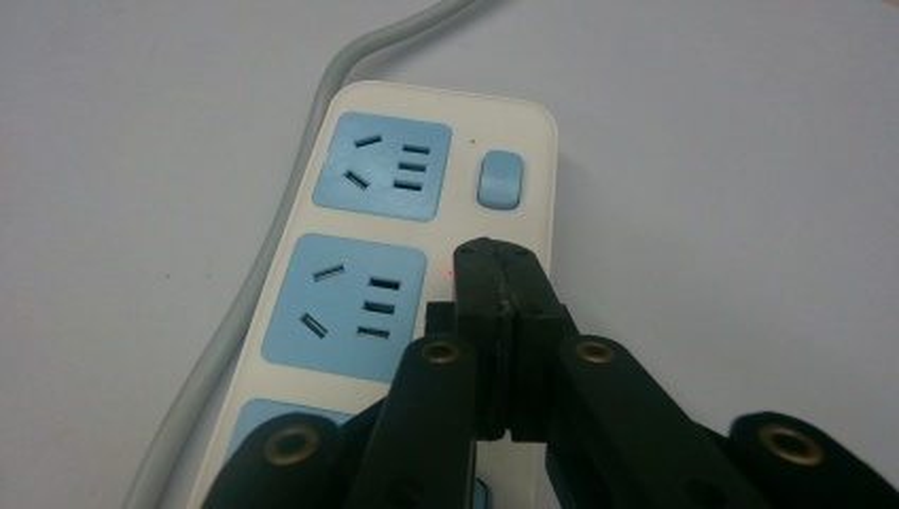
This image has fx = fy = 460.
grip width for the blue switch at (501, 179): 1 cm
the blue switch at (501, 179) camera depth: 13 cm
